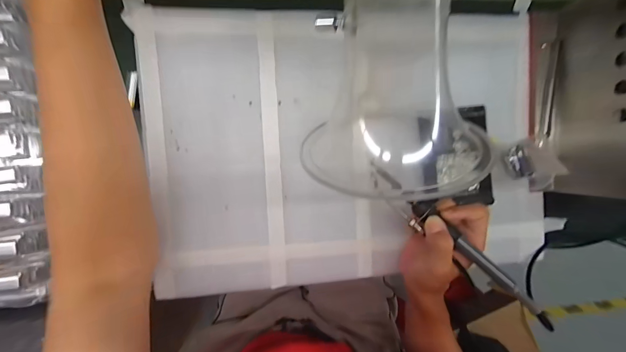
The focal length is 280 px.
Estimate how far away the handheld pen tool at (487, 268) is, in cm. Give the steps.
Opposite edges: (413, 218), (552, 324)
True span across the line of sight: about 17.7 cm
Span in pixels = sqrt((552 - 413)^2 + (324 - 218)^2) = 175 px
Depth = focal length * true span / span in pixels = 280 * 17.7 / 175 = 28.3 cm
